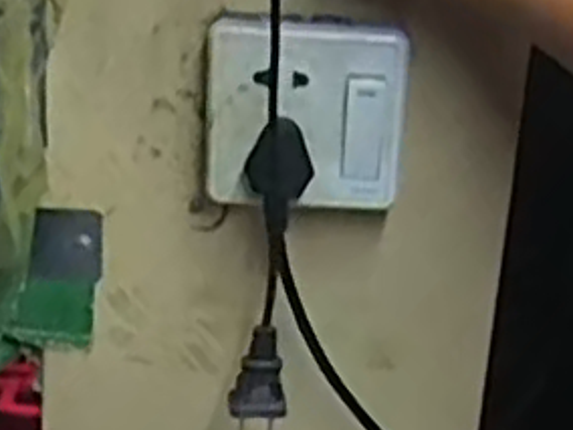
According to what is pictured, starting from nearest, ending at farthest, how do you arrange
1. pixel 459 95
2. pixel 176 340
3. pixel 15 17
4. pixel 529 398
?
pixel 15 17, pixel 459 95, pixel 176 340, pixel 529 398

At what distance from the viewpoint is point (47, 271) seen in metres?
0.566

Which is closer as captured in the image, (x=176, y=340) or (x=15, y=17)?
(x=15, y=17)

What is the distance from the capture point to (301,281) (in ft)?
1.838

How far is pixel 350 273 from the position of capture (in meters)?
0.561

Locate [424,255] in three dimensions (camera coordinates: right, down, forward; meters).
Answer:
(0.069, 0.020, 0.561)

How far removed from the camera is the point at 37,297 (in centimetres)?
57.0

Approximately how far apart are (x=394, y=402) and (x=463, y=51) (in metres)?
0.185

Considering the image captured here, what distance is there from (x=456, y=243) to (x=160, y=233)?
147 millimetres

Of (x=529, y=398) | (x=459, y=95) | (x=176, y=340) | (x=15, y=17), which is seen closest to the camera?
(x=15, y=17)

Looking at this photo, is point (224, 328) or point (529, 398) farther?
point (529, 398)

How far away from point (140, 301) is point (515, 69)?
0.720ft

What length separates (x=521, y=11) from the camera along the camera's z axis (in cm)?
43.4

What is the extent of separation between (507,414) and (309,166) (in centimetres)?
116.9

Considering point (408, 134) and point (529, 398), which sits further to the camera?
point (529, 398)

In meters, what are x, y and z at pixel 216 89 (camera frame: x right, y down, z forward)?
(-0.032, -0.057, 0.512)

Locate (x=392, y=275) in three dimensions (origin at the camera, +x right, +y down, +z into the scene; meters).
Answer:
(0.053, 0.031, 0.565)

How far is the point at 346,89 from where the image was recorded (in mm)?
502

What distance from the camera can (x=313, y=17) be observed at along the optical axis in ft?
1.715

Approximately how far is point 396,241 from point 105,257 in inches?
5.71

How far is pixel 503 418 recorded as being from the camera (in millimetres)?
1609

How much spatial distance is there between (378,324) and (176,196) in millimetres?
121

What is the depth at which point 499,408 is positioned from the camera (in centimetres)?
160.5
